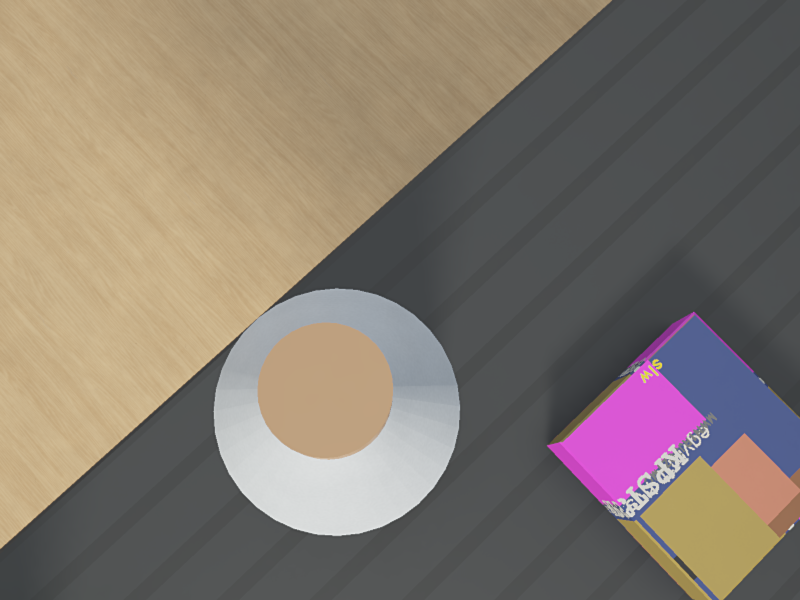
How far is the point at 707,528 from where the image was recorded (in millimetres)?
335

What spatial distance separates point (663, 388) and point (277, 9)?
120.9 cm

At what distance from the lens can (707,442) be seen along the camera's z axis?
342 mm

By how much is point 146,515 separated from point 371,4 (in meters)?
1.192

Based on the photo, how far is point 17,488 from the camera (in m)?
1.262

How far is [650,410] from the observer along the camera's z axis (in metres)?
0.344

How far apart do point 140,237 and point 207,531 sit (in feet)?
3.414

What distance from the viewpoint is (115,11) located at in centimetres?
140.8

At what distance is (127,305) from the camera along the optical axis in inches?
51.82

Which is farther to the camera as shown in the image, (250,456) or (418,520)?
(418,520)

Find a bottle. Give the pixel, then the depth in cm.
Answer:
(336, 412), 20.0 cm

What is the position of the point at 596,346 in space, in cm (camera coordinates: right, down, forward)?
(8.1, 1.9, 37.7)

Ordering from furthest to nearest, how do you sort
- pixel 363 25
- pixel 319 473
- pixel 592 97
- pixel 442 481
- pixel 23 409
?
pixel 363 25 > pixel 23 409 > pixel 592 97 > pixel 442 481 > pixel 319 473

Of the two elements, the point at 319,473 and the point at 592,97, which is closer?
the point at 319,473

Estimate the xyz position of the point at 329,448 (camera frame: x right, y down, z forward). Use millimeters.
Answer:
(-15, 32, 198)

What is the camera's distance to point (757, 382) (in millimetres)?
347

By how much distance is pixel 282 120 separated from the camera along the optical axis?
1377mm

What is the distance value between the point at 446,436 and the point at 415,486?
0.016 meters
